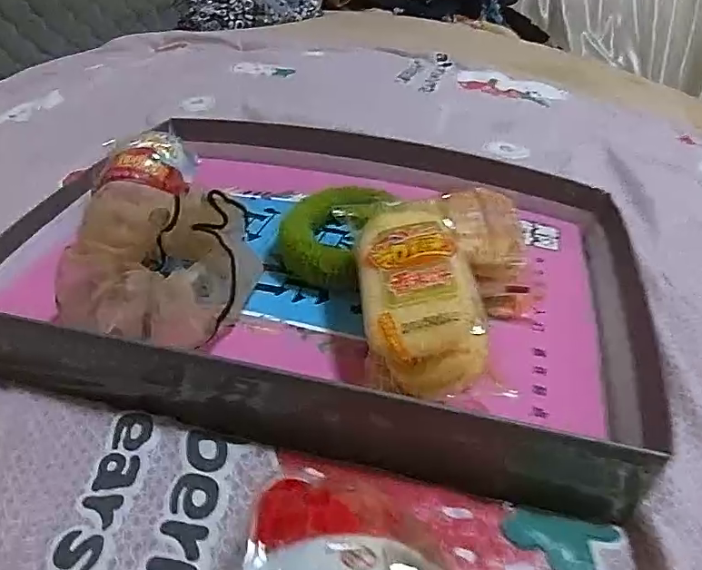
**Question:** Report the depth value at the tray at <311, 406>. No need to be exact.
**Answer:** approximately 0.17 m

**Question:** Need depth of the point at <312, 563> from the camera. No need to be exact.
**Answer:** approximately 0.09 m

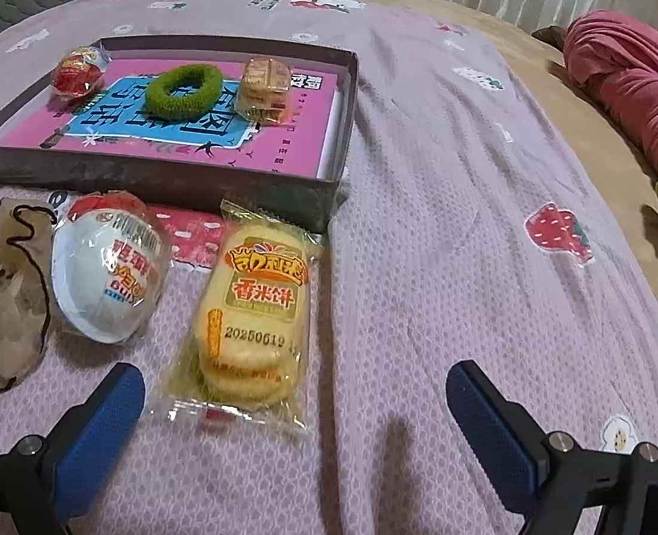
**Question:** Report the depth value at the beige gauzy scrunchie at <3, 296>. No need to be exact.
**Answer:** approximately 0.11 m

**Question:** Need depth of the lilac strawberry-print sheet at <480, 231> from the camera. No need to be exact.
**Answer:** approximately 0.22 m

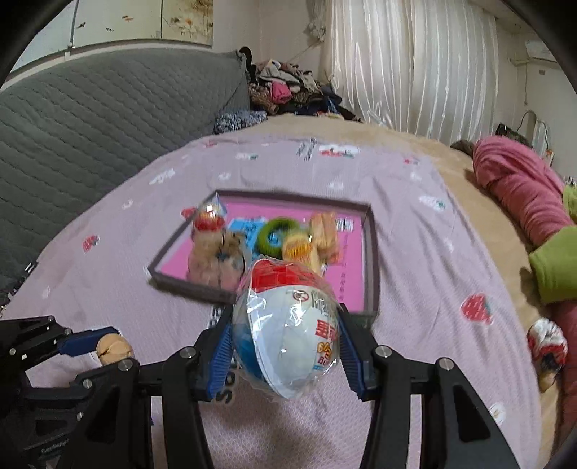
**Question:** Report the depth value at the plastic-wrapped egg toy at <287, 328>. No need to be exact.
**Answer:** approximately 0.08 m

**Question:** Need depth of the point at <292, 291> from the camera. No need to be exact.
**Answer:** approximately 0.09 m

